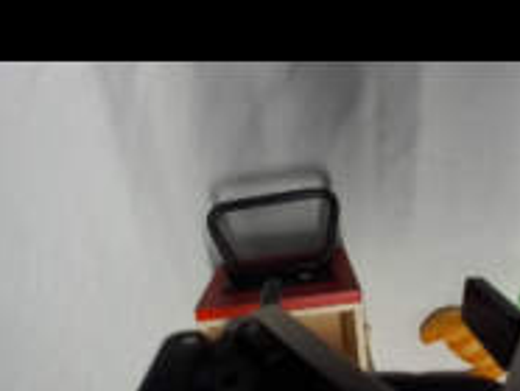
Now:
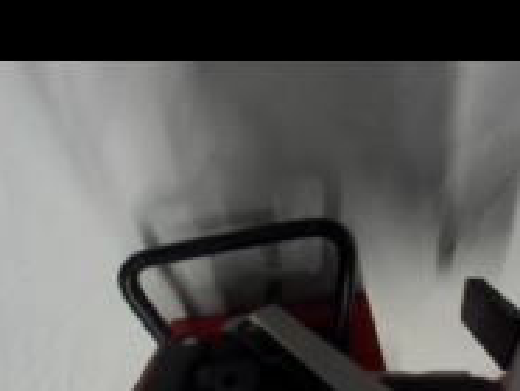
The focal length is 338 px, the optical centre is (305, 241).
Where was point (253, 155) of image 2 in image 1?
[283, 156]
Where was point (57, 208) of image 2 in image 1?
[165, 182]
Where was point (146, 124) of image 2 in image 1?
[227, 136]
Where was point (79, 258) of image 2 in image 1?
[170, 216]
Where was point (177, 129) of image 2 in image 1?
[243, 140]
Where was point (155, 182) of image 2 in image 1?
[225, 170]
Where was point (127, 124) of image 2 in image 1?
[216, 136]
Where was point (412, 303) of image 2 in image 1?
[372, 253]
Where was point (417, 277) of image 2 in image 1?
[375, 236]
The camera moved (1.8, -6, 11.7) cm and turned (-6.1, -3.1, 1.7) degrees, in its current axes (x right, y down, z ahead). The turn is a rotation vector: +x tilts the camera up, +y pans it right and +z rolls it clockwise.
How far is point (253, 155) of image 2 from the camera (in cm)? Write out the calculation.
In image 1: (283, 156)
Lens distortion: small
With the camera's turn undone = (283, 156) rotated by (6.1, 3.1, -1.7) degrees = (298, 117)
Parallax in x = 298 − 253 = 45 px
Pixels from centre = 298 − 305 = -7 px
Depth = (focal length × move right − pixels from centre × move ahead) ÷ parallax = (338 × 1.8 − (-7) × 11.7) ÷ 45 = (608.4 − (-81.9)) ÷ 45 = 690.3 ÷ 45 = 15.3 cm
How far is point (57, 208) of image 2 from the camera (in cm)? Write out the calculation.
In image 1: (165, 182)
Lens distortion: small
With the camera's turn undone = (165, 182) rotated by (6.1, 3.1, -1.7) degrees = (181, 150)
Parallax in x = 181 − 57 = 124 px
Pixels from centre = 181 − 305 = -124 px
Depth = (focal length × move right − pixels from centre × move ahead) ÷ parallax = (338 × 1.8 − (-124) × 11.7) ÷ 124 = (608.4 − (-1450.8)) ÷ 124 = 2059.2 ÷ 124 = 16.6 cm
